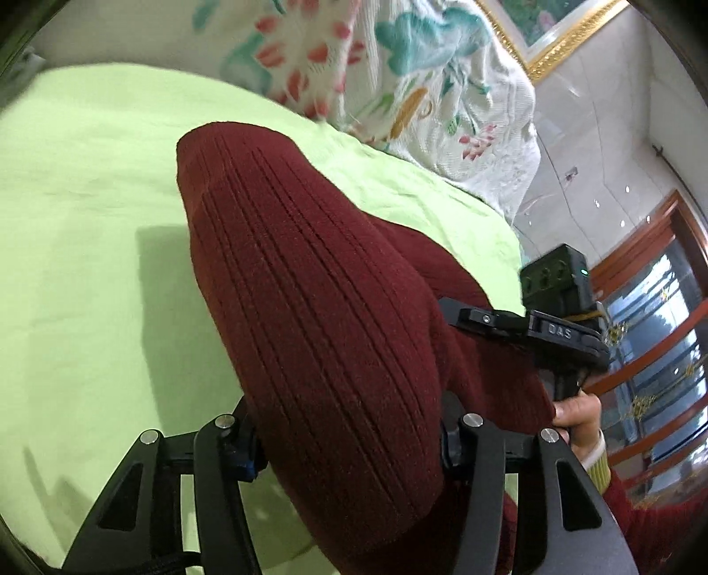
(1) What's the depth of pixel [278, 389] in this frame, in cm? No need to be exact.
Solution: 7cm
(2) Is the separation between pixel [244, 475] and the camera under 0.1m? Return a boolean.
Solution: true
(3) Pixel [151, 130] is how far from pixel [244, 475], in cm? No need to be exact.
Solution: 29cm
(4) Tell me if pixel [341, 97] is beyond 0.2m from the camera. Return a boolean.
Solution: true
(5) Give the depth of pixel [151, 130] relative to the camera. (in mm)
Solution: 179mm
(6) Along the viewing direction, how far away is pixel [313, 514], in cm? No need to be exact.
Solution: 7cm
